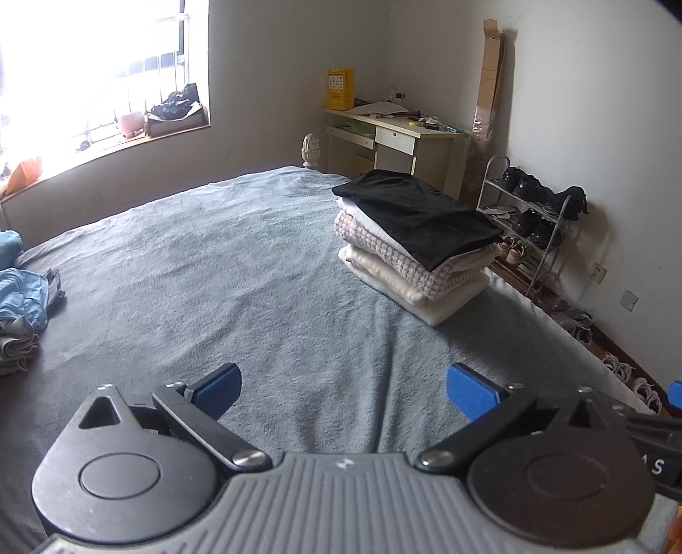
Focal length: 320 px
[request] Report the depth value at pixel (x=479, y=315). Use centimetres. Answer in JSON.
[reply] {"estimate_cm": 64.9}
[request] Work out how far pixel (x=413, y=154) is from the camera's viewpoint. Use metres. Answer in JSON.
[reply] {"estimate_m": 1.489}
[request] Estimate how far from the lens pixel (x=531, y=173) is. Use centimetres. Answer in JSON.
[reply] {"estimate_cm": 141.2}
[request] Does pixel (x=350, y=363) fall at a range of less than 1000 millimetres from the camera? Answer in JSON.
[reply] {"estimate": true}
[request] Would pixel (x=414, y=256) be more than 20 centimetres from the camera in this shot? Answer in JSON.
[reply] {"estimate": true}
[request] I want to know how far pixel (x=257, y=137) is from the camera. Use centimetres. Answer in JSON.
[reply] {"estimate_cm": 182.0}
